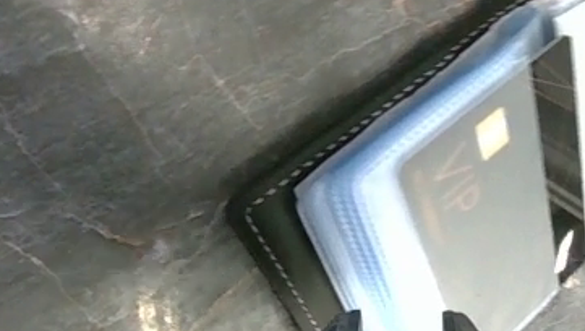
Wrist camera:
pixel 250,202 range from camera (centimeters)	13.7
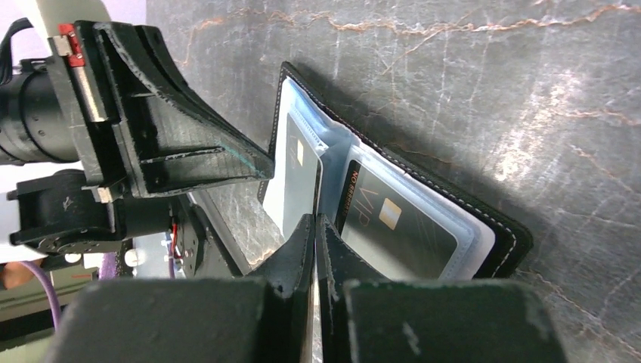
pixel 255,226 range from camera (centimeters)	26.3
